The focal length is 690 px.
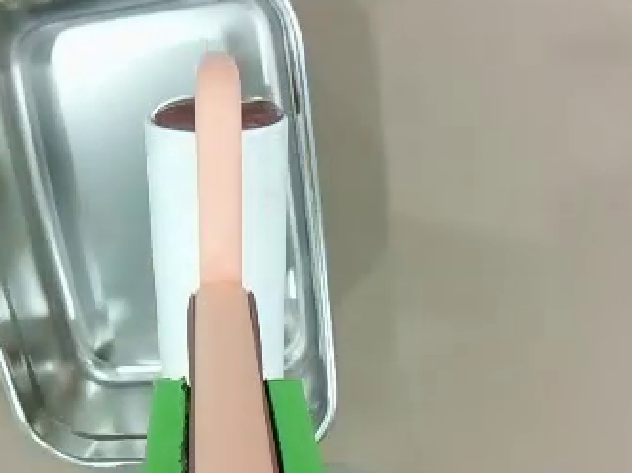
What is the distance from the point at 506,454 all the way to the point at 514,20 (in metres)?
0.207

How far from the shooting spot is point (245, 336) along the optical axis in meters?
0.158

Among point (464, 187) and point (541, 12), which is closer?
point (541, 12)

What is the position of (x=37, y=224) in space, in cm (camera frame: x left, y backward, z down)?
(11.6, -27.5, -0.6)

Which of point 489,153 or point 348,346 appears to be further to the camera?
point 348,346

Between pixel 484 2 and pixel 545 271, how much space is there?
118 mm

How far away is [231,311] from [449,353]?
0.549 ft

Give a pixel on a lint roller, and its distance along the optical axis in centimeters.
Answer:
[222, 220], 17.3 centimeters

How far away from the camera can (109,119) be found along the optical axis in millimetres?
268

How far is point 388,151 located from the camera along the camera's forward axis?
0.276 m

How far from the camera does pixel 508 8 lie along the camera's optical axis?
25.7 centimetres

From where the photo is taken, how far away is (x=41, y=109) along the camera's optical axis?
0.869 feet

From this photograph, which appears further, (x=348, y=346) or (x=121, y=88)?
(x=348, y=346)

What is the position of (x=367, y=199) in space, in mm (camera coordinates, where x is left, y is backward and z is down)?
(-21, -282, -15)

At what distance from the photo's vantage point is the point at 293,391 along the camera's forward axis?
14.9cm

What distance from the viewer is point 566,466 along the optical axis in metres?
0.333

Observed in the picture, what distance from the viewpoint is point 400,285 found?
11.64 inches

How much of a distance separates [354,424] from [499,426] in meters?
0.072
